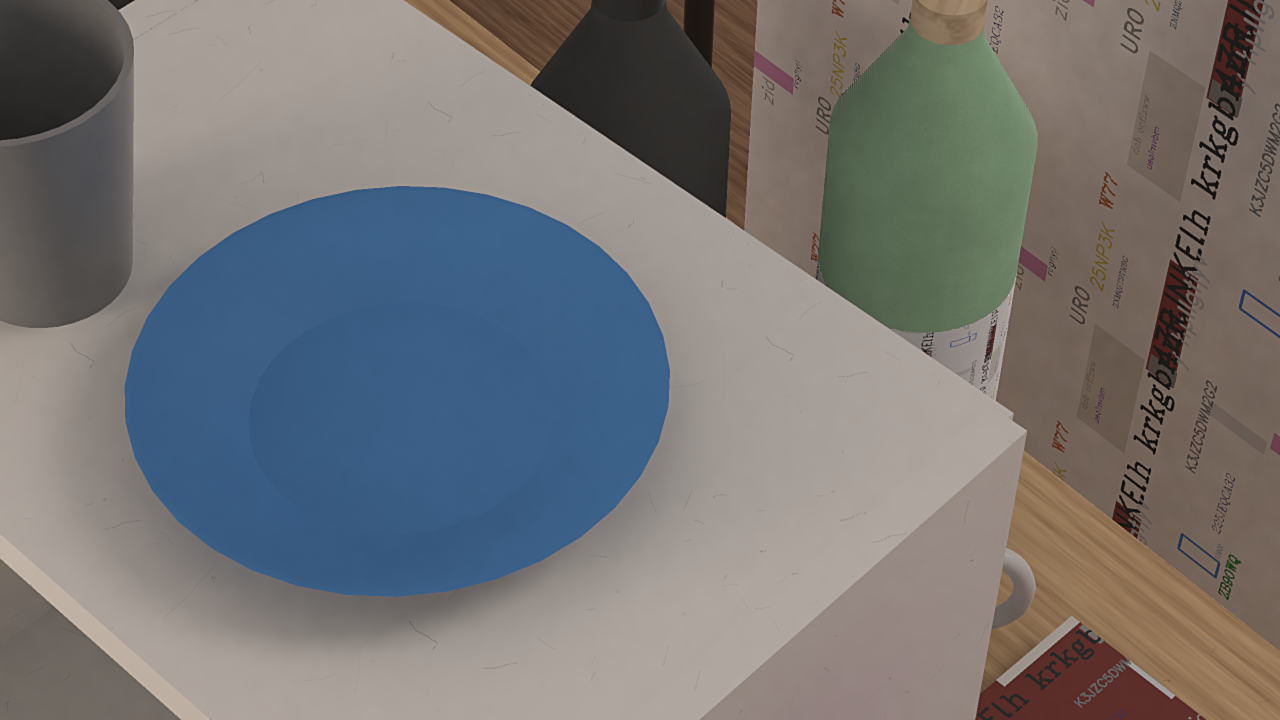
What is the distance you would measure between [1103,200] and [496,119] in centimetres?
69.9

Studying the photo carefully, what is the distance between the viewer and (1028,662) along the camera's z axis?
1.265 metres

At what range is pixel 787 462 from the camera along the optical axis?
0.973 m

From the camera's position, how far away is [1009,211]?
117.8cm

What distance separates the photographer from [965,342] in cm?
122.6

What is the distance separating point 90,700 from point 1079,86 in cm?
72.2

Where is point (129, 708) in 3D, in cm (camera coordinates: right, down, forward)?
(-22.6, 15.4, 124.5)

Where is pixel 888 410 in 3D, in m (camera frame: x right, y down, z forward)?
(0.087, 0.018, 0.989)

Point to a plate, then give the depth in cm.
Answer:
(397,391), 98.7 cm

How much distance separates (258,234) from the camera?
3.319 feet

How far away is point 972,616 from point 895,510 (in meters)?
0.105

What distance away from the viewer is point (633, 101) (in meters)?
1.152

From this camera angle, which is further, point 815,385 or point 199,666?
point 815,385

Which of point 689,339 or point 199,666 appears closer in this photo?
point 199,666

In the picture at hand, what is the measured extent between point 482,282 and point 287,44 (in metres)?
0.160

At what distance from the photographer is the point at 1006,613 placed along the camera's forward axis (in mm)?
1266

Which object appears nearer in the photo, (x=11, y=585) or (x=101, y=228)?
(x=101, y=228)

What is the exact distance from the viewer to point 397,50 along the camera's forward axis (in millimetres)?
1110
